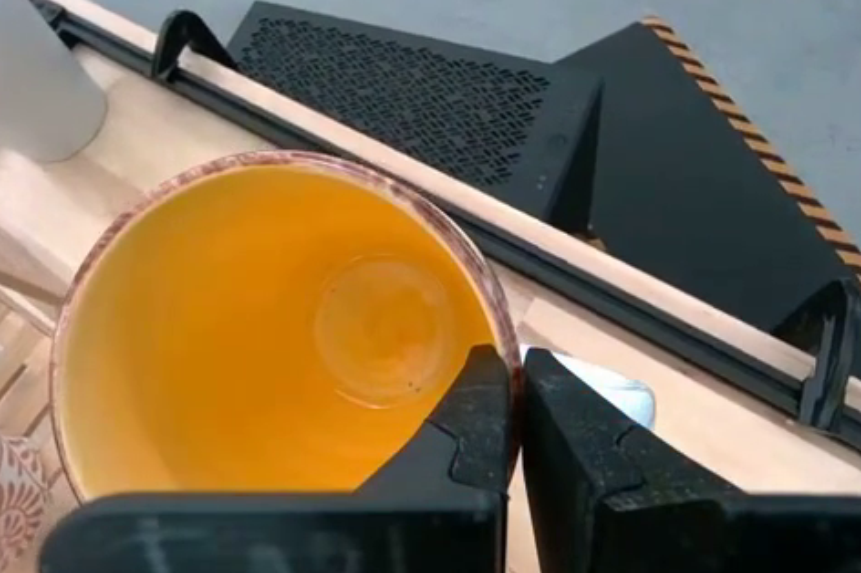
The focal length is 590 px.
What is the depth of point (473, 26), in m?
1.701
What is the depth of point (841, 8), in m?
1.517
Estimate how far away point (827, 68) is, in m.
1.456
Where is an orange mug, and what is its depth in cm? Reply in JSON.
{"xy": [287, 300], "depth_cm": 14.5}
